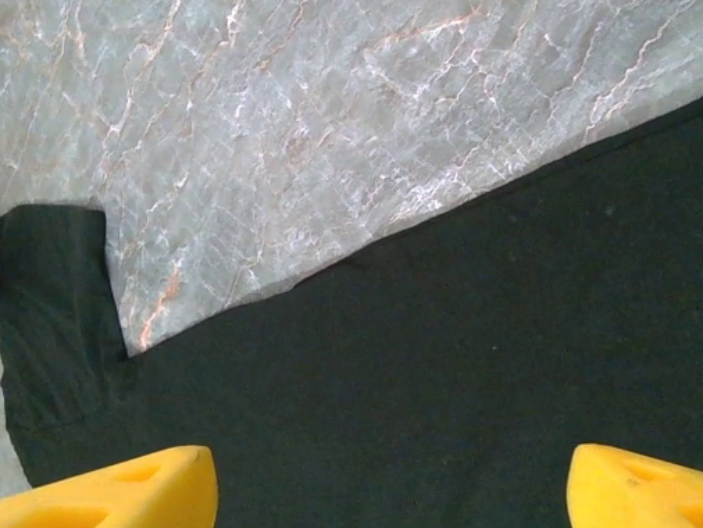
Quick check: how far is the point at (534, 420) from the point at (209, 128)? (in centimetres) approximately 21.4 centimetres
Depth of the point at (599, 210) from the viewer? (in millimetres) approximately 180 millimetres
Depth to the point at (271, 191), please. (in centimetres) approximately 27.2 centimetres
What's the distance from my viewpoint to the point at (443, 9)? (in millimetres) approximately 201 millimetres
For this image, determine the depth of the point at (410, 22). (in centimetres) approximately 21.1 centimetres
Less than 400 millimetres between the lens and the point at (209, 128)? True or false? true
